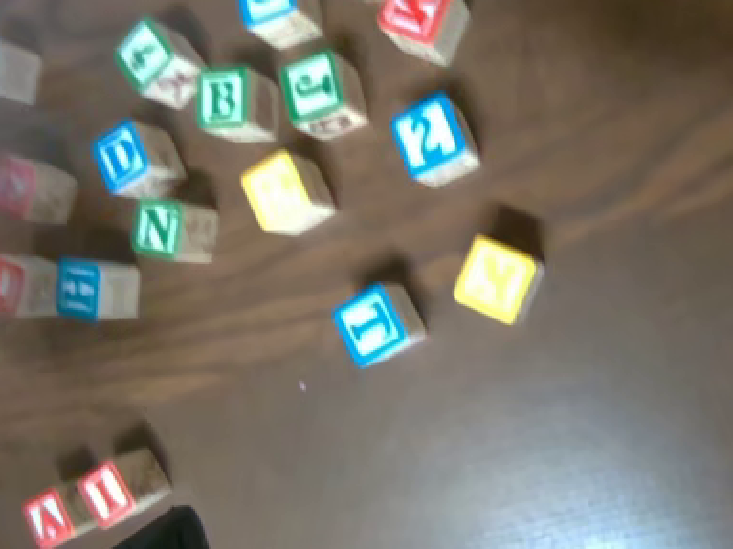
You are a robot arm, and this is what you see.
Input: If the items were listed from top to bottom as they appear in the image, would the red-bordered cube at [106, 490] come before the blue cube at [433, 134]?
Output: No.
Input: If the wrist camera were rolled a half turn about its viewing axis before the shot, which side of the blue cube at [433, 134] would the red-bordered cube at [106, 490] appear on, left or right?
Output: Right.
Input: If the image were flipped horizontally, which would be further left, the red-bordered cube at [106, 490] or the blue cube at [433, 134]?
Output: The blue cube.
